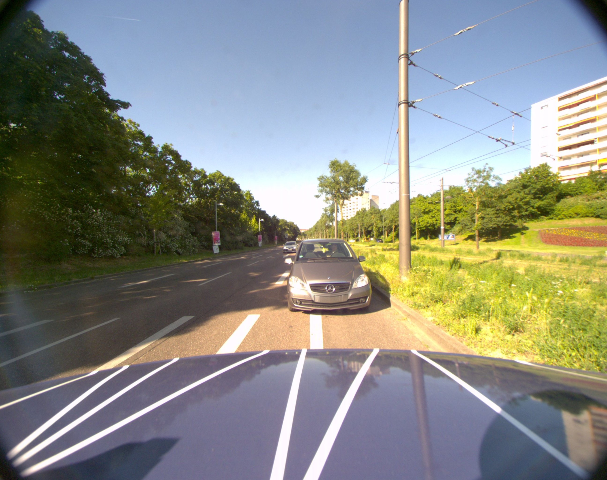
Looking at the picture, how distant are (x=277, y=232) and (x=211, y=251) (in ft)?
156

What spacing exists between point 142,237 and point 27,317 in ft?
53.4

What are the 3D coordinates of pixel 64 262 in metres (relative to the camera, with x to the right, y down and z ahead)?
(-13.23, 1.09, 11.76)

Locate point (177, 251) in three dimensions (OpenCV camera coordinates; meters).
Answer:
(-12.33, 0.92, 20.72)

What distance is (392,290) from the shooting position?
5.59 m

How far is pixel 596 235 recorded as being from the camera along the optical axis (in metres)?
27.3

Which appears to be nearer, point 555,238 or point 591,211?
point 555,238

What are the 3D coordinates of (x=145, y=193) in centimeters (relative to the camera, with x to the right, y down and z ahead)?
(-1498, -457, 2005)

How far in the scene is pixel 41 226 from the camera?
488 inches

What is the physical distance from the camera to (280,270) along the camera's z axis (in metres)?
12.2

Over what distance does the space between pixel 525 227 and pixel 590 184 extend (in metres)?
12.9

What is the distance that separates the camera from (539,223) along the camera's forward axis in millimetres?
35471

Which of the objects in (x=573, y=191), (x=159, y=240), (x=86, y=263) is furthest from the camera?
(x=573, y=191)

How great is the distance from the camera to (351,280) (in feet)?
14.3

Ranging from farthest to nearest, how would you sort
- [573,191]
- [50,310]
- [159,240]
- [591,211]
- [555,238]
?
[573,191] → [591,211] → [555,238] → [159,240] → [50,310]

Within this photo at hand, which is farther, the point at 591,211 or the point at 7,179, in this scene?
the point at 591,211

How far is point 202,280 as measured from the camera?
9.58 meters

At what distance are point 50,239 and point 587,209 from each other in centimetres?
6066

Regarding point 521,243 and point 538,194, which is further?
point 538,194

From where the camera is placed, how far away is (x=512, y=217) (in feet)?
109

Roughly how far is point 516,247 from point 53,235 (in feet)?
156

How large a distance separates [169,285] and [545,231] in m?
48.3

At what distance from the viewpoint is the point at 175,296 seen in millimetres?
6952
